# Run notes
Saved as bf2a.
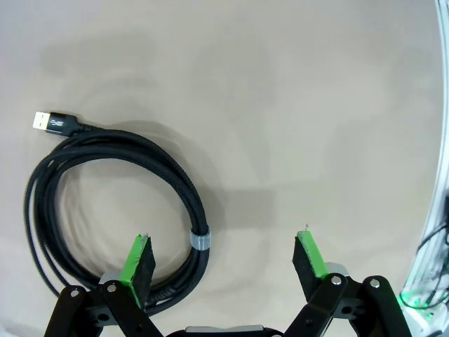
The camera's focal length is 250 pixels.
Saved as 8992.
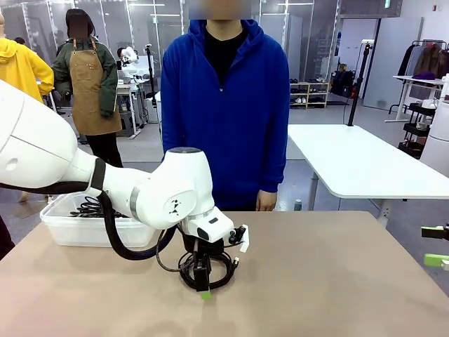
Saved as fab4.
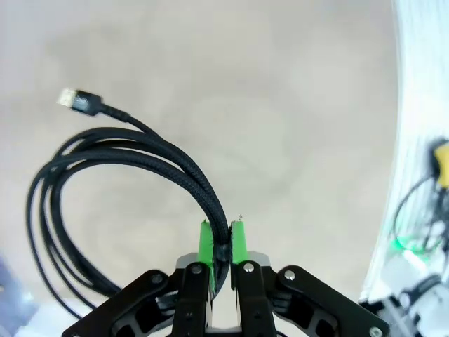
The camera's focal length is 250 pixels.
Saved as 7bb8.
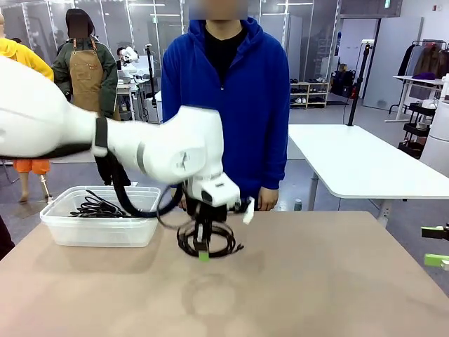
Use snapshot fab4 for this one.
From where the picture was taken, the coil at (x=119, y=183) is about 9.9 inches away.
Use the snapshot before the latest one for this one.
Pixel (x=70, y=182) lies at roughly 9.7 inches from the camera.
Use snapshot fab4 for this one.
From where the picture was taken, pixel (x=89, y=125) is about 8.7 inches away.
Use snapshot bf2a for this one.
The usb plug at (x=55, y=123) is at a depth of 5.5 inches.
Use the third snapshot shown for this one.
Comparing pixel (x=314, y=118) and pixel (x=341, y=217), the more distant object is pixel (x=341, y=217).
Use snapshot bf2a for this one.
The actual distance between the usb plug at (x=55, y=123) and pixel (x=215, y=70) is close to 4.3 inches.
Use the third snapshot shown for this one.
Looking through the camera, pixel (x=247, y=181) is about 10.2 inches away.
